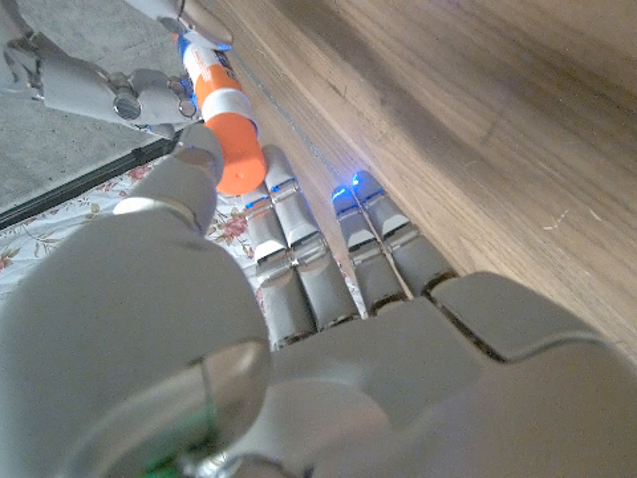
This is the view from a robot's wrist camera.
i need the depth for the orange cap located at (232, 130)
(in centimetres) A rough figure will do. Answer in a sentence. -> The distance between the lens and the orange cap located at (232, 130) is 14 cm.
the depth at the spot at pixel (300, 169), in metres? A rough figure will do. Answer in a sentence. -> The spot at pixel (300, 169) has a depth from the camera of 0.53 m.
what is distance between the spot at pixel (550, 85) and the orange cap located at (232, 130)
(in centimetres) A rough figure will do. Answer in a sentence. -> Measured in 3D, the distance from the spot at pixel (550, 85) to the orange cap located at (232, 130) is 15 cm.
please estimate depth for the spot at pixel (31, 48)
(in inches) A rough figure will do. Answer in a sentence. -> The estimated depth of the spot at pixel (31, 48) from the camera is 6 in.
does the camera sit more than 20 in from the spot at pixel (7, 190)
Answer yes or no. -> yes
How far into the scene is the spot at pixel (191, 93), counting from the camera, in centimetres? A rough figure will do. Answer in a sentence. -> The distance between the lens and the spot at pixel (191, 93) is 19 cm.
